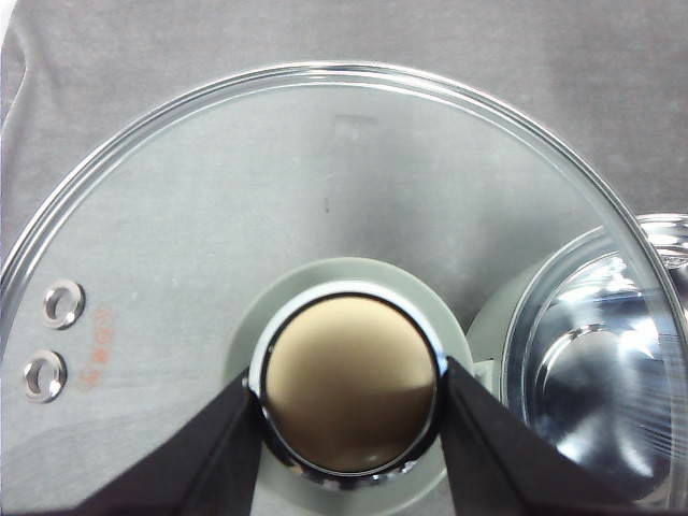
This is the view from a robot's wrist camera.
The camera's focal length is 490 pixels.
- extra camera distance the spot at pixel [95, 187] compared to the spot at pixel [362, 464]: 6.3cm
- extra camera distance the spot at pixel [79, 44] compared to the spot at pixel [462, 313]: 10.1cm
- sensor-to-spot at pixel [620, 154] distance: 49.1cm
